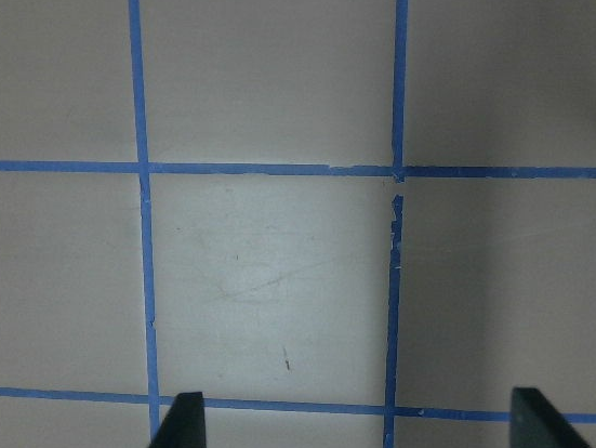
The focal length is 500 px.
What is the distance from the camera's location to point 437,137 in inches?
17.44

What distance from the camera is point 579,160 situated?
0.433 m

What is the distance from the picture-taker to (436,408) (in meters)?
0.490

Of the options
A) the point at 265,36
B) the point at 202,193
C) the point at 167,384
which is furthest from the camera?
the point at 167,384

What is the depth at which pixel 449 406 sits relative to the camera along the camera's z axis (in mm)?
488

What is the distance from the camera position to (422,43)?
1.410 feet

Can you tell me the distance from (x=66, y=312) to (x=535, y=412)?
19.12 inches

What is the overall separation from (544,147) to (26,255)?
50.0 centimetres

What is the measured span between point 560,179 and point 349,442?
324mm

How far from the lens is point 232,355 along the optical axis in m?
0.502

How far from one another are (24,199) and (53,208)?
0.030 m

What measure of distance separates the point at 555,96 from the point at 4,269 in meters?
0.544

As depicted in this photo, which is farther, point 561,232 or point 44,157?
point 44,157

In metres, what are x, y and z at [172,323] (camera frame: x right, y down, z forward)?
(-0.124, 0.098, 0.502)

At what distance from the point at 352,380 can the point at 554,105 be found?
31.5 centimetres

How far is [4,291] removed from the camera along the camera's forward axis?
0.514m

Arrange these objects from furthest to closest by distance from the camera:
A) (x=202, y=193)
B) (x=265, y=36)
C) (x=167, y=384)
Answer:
1. (x=167, y=384)
2. (x=202, y=193)
3. (x=265, y=36)

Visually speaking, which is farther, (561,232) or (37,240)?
(37,240)

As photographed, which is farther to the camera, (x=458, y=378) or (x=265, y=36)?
(x=458, y=378)

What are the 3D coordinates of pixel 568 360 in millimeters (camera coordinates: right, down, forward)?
(256, 130, 467)

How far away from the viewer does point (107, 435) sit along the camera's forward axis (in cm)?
53.3

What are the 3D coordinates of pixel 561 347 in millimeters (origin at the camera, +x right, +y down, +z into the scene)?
(249, 117, 465)

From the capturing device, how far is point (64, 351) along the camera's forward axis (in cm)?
52.0
